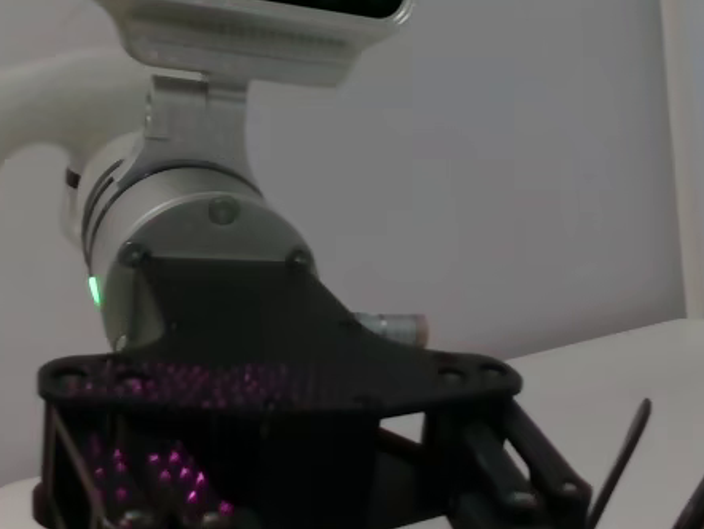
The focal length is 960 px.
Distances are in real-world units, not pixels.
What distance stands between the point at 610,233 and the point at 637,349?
0.097 meters

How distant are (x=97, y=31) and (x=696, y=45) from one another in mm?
433

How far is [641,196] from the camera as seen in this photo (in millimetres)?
771

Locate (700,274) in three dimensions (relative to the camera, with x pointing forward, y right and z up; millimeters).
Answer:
(790, 290, -9)

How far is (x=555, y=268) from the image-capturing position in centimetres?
77.5

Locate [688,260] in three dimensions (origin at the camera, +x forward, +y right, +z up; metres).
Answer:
(0.792, 0.282, 0.003)

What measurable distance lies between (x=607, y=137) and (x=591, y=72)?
0.178 feet

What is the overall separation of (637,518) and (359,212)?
1.012 ft

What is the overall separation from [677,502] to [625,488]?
0.033 metres

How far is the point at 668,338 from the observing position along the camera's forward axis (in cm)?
76.3

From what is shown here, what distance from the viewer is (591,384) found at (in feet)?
2.323

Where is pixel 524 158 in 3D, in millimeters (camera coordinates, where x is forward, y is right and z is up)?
(743, 135, 83)

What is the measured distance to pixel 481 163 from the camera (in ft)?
2.419

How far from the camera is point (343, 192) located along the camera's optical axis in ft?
2.367

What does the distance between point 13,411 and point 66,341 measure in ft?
0.209

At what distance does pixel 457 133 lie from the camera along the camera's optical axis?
0.726 metres

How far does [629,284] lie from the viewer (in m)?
0.792

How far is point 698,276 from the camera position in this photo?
792 mm
